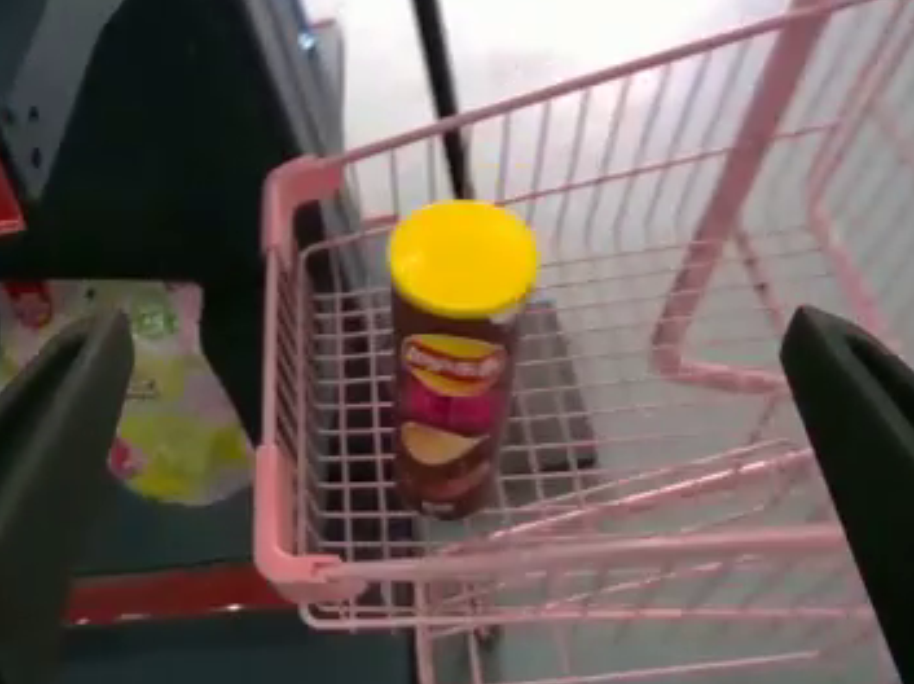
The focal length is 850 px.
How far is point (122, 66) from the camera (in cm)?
64.6
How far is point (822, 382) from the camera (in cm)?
11.1
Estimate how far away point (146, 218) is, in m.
0.77
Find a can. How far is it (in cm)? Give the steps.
Pixel: (462, 257)
Edge pixels: (397, 358), (513, 358)
Size in pixels = 513 - 397 = 116 px
Physical size: about 5.7 cm
Depth = focal length * physical size / size in pixels = 850 * 5.7 / 116 = 41.8 cm
